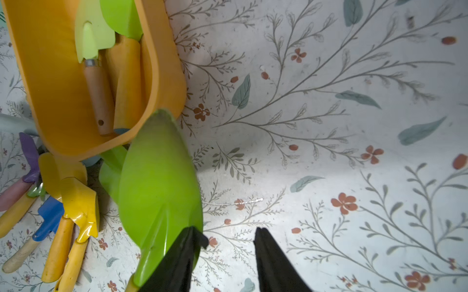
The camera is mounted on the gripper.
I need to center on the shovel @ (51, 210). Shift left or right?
left
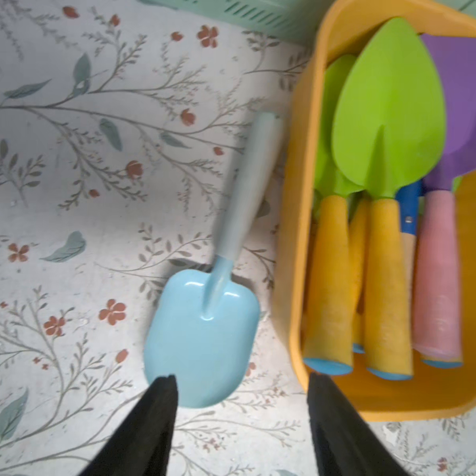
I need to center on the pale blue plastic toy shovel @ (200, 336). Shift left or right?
left
